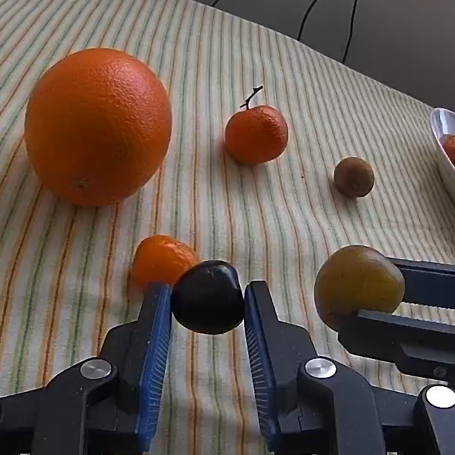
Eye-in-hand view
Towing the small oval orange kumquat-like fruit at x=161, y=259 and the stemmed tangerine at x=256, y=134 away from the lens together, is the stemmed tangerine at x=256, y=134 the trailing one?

No.

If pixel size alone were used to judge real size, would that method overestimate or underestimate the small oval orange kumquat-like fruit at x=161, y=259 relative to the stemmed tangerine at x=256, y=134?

Overestimate.

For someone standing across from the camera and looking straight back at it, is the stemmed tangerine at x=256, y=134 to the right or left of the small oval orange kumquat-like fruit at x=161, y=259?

Left.

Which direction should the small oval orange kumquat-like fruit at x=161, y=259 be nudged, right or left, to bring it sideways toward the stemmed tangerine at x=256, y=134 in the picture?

Right.

